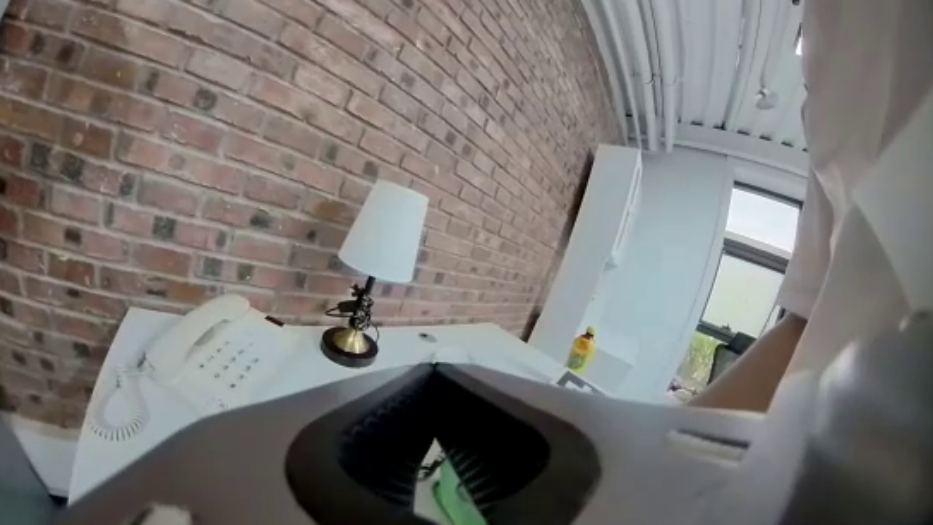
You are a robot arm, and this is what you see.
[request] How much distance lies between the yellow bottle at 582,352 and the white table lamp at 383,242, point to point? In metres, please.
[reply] 0.665
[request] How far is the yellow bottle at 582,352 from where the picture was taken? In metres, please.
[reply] 0.682
